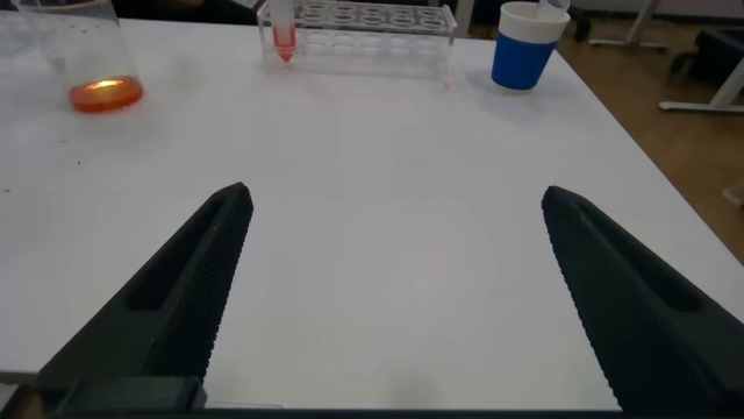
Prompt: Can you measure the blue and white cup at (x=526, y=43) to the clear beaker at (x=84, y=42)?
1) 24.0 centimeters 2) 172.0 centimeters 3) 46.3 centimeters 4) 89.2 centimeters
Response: 3

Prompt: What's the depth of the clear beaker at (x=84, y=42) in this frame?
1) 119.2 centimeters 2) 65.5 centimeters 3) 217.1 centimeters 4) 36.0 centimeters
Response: 4

